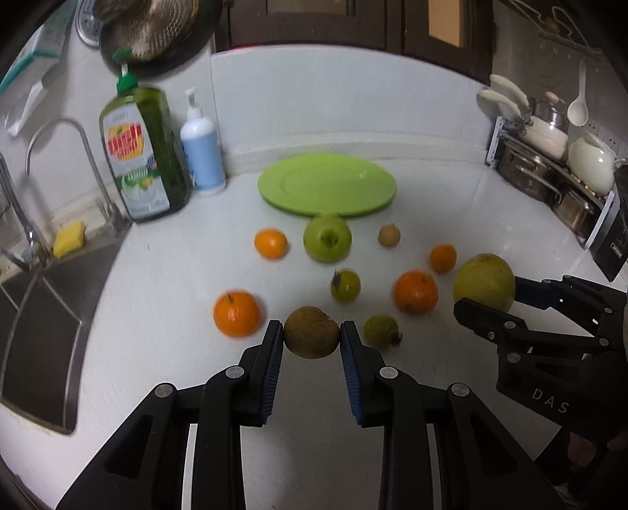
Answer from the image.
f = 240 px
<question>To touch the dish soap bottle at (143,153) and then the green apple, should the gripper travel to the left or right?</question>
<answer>right</answer>
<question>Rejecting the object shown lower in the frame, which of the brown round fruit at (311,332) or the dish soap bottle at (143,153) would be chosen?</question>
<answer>the dish soap bottle</answer>
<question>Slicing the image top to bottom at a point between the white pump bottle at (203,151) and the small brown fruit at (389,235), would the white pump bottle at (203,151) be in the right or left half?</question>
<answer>left</answer>
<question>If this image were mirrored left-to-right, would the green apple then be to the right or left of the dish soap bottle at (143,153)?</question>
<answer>left</answer>
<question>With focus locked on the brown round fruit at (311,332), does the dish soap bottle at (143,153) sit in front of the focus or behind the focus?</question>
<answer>behind the focus</answer>
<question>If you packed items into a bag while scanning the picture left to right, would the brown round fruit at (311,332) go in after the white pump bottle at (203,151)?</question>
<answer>yes</answer>
